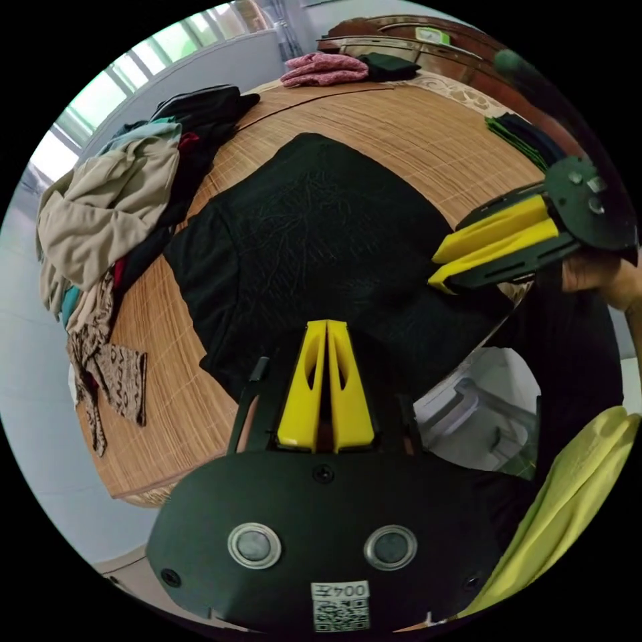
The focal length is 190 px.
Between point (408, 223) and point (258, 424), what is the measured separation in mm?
230

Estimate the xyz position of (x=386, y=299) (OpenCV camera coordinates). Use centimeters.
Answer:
(6.0, -2.6, 17.4)

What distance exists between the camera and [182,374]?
23.1 centimetres

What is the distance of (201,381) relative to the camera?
22.2cm

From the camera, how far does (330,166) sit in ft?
0.721

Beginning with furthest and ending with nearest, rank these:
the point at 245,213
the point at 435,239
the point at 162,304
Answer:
the point at 162,304 > the point at 245,213 > the point at 435,239

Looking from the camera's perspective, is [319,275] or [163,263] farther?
[163,263]

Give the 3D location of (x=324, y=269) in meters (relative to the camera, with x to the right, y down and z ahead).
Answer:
(0.001, -0.058, 0.187)

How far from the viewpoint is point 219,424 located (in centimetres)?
20.6

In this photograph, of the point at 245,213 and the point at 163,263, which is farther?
the point at 163,263

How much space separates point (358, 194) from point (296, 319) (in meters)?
0.175

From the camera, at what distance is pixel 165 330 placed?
254 millimetres

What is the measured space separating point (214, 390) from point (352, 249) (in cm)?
24.1

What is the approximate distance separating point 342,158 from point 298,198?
115mm

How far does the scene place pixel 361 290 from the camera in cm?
18.0

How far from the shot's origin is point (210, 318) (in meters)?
0.200

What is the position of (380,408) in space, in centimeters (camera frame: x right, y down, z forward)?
(2.3, 3.3, 7.0)

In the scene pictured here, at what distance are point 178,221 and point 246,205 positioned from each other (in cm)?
23.3

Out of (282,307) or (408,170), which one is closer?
(282,307)

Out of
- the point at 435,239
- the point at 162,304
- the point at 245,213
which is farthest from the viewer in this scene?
the point at 162,304

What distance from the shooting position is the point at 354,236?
0.189 metres

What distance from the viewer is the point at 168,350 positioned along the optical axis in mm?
245

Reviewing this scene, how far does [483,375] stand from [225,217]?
3.350ft
